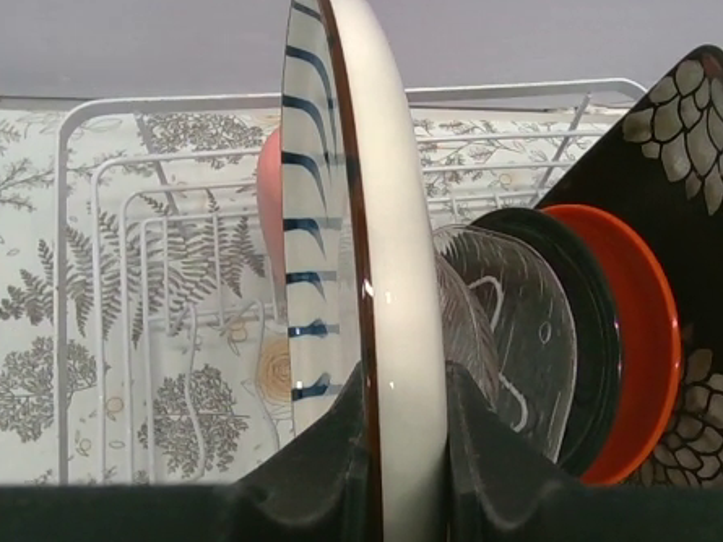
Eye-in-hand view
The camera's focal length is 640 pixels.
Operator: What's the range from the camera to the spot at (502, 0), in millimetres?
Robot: Depth: 404mm.
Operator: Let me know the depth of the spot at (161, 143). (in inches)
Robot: Roughly 17.3in.
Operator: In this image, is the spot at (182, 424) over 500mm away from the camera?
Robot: No
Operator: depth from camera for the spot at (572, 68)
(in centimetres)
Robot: About 46.4cm from the camera.
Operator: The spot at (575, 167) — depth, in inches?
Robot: Its depth is about 13.1in.
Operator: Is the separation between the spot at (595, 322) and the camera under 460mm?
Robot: Yes
